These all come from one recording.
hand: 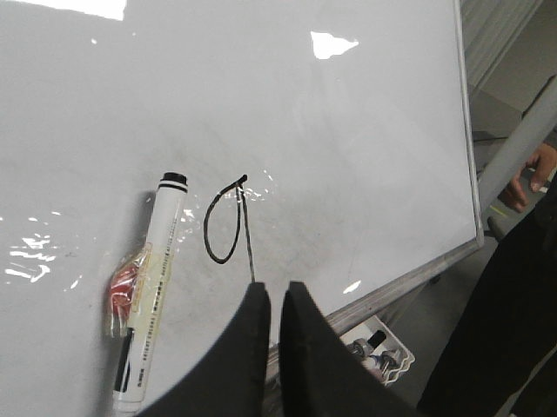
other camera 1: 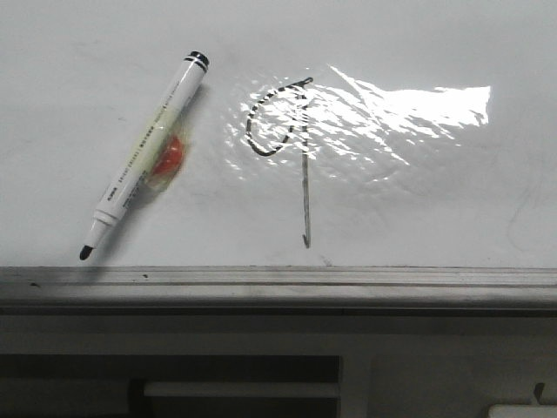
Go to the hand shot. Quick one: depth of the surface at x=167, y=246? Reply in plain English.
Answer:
The distance from the camera to the surface at x=167, y=246 is 231 millimetres.
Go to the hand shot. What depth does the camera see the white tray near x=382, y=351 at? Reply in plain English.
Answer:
Seen from the camera, the white tray near x=382, y=351 lies at a depth of 588 millimetres.
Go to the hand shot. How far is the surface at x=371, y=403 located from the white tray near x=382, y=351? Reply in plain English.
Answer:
The surface at x=371, y=403 and the white tray near x=382, y=351 sit about 571 millimetres from each other.
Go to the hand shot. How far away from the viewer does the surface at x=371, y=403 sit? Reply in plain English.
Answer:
As far as I can tell, the surface at x=371, y=403 is 64 millimetres from the camera.
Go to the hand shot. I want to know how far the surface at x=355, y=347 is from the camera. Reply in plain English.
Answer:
In camera coordinates, the surface at x=355, y=347 has a depth of 575 millimetres.
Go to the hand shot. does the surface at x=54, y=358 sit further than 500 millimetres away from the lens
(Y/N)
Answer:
N.
